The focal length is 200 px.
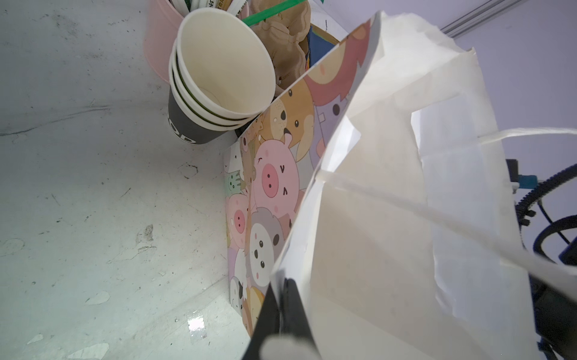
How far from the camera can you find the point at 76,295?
7.92 inches

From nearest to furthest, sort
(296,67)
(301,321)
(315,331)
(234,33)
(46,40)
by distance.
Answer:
(301,321) < (315,331) < (234,33) < (46,40) < (296,67)

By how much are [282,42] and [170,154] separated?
0.245 meters

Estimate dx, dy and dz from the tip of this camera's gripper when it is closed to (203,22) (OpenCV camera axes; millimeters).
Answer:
(-66, -169, 69)

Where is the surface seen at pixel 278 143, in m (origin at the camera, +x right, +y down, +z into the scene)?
(-0.004, -0.025, 0.160)

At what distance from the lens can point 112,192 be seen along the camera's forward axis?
0.745 ft

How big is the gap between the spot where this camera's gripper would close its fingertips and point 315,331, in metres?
0.080

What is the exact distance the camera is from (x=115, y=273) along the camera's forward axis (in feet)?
0.724

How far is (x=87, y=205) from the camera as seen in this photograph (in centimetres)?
21.4

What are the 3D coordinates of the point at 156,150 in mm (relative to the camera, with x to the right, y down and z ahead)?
(-162, -32, 258)

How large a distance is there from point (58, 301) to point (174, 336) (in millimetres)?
121

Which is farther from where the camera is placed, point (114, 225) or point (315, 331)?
point (114, 225)

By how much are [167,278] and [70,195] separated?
0.431 ft

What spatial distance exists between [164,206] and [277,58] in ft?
0.935

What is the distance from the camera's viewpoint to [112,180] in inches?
8.99

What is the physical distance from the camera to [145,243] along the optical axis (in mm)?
239

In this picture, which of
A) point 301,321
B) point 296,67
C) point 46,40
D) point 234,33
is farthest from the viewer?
point 296,67

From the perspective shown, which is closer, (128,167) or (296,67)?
(128,167)

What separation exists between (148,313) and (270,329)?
0.248m

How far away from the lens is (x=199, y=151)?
290 millimetres

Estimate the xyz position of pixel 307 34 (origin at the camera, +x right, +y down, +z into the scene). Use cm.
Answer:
(4.3, -24.7, 37.2)

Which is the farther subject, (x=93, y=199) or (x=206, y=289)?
(x=206, y=289)

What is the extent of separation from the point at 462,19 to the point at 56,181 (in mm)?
895

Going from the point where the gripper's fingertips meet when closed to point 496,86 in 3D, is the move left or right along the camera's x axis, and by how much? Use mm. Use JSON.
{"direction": "right", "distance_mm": 532}

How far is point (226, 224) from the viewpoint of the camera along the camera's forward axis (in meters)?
0.296

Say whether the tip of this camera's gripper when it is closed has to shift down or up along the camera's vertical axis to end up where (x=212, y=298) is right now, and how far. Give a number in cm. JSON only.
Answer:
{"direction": "down", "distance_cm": 10.4}

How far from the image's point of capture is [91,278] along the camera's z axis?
20.9cm
